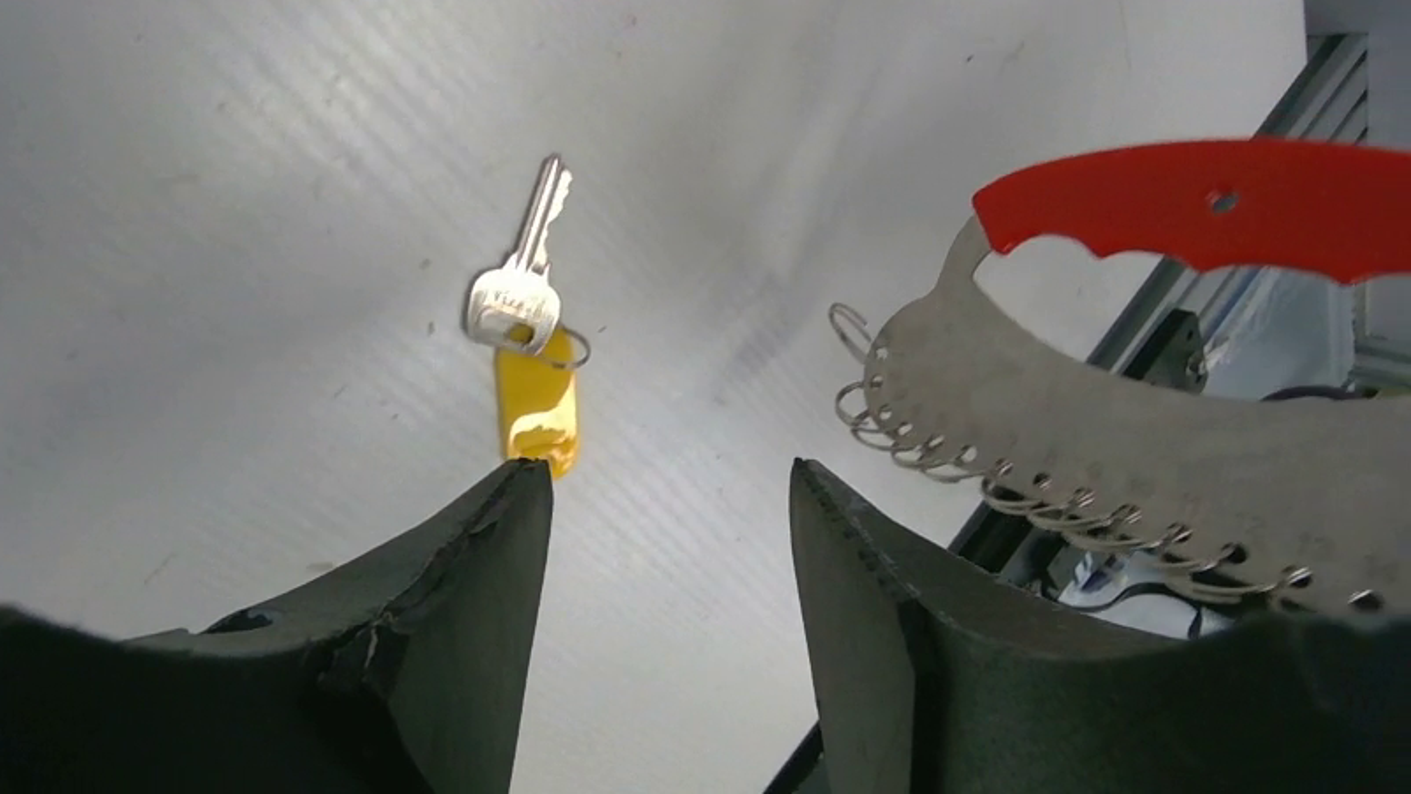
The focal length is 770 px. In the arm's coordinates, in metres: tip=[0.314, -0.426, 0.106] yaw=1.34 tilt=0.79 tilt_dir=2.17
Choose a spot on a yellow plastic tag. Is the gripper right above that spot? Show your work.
Yellow plastic tag: at (532, 384)
Where the gripper would land: (506, 368)
Gap right in the picture ≈ 0.008 m
Gap up in the picture ≈ -0.006 m
Picture right, in the arm's axes = (cos(yaw), sin(yaw)) = (cos(1.34), sin(1.34)) = (0.229, 0.973)
Picture up, in the arm's axes = (-sin(yaw), cos(yaw)) = (-0.973, 0.229)
Move = gap right × picture right + gap up × picture up = 0.008 × (0.229, 0.973) + (-0.006) × (-0.973, 0.229) = (0.008, 0.006) m
New position = tip + move = (0.314, -0.426) + (0.008, 0.006) = (0.322, -0.420) m
Length of the move = √(0.008² + 0.006²) = 0.010 m
Lined up (within 0.02 m)? 0.010 < 0.02, so yes
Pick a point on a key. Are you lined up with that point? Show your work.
Key: at (512, 296)
Where the gripper would land: (506, 368)
Gap right in the picture ≈ 0.004 m
Gap up in the picture ≈ 0.019 m
Picture right, in the arm's axes = (cos(yaw), sin(yaw)) = (cos(1.34), sin(1.34)) = (0.229, 0.973)
Picture up, in the arm's axes = (-sin(yaw), cos(yaw)) = (-0.973, 0.229)
Move = gap right × picture right + gap up × picture up = 0.004 × (0.229, 0.973) + 0.019 × (-0.973, 0.229) = (-0.018, 0.008) m
New position = tip + move = (0.314, -0.426) + (-0.018, 0.008) = (0.296, -0.418) m
Length of the move = √((-0.018)² + 0.008²) = 0.01970 m
Lined up (within 0.02 m)? 0.01970 < 0.02, so yes
